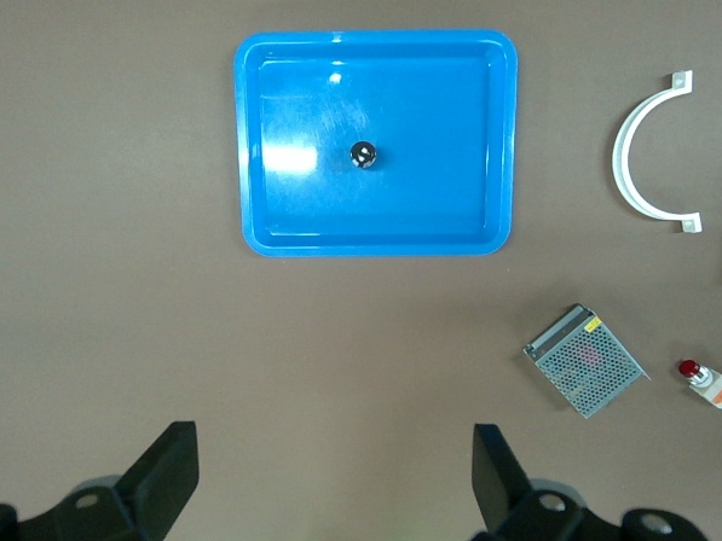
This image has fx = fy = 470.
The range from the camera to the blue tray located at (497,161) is 575 millimetres.
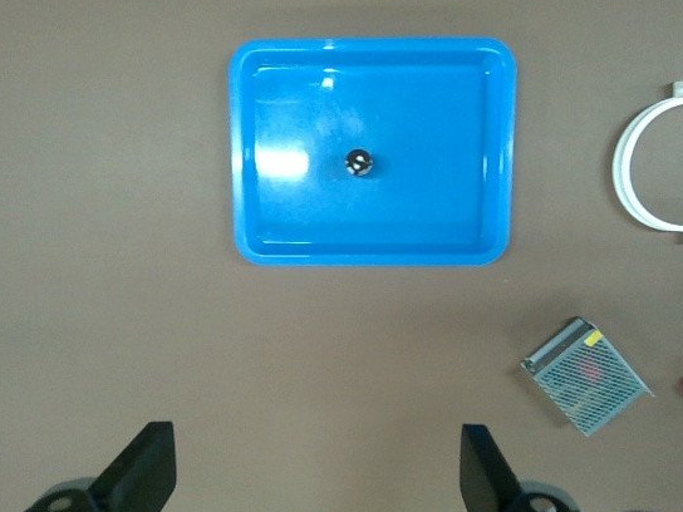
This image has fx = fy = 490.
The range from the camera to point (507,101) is 571 millimetres.
